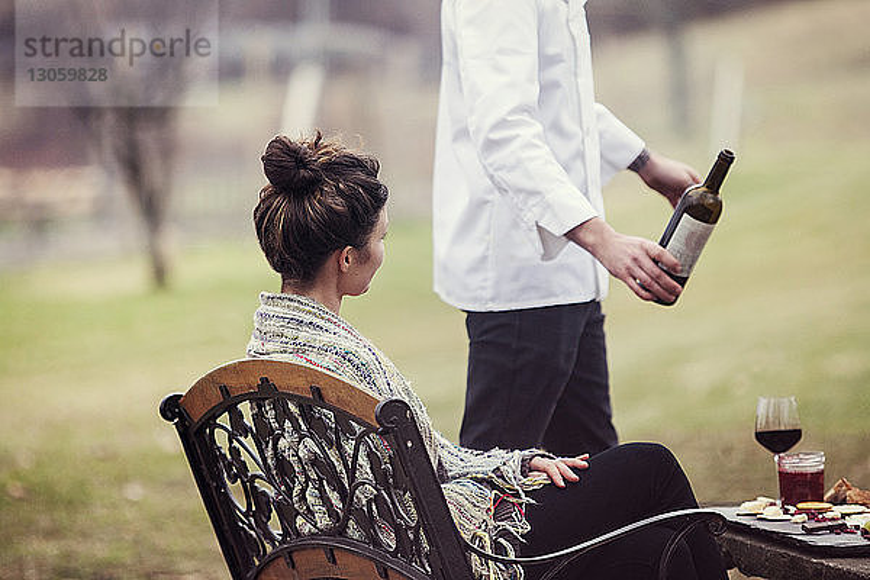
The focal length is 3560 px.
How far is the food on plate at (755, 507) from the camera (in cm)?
623.2
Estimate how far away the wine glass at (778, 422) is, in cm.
631.6
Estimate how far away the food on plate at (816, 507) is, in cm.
614.5
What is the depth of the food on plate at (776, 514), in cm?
616.2
